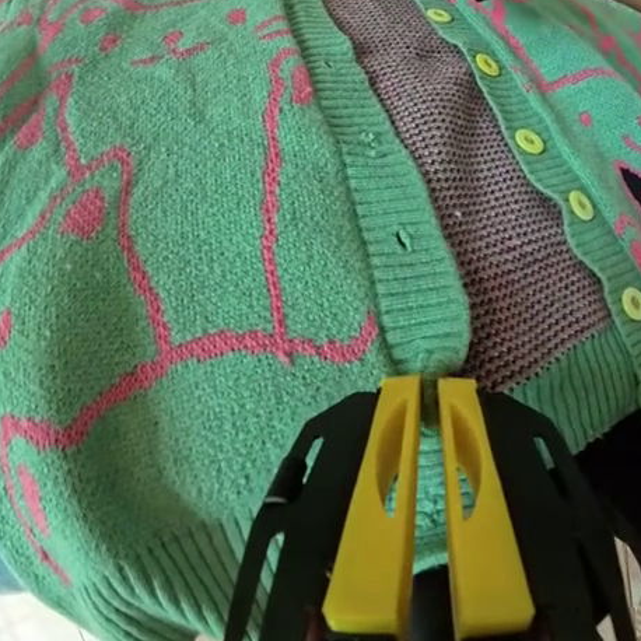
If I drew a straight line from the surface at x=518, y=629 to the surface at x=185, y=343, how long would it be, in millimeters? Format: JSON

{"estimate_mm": 172}

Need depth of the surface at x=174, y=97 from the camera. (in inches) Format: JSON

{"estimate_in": 9.1}

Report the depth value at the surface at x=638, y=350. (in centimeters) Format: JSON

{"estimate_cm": 19.8}

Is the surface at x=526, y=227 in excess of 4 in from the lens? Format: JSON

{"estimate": true}

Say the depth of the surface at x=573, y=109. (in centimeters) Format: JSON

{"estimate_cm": 28.3}

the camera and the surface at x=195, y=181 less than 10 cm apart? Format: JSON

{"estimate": false}

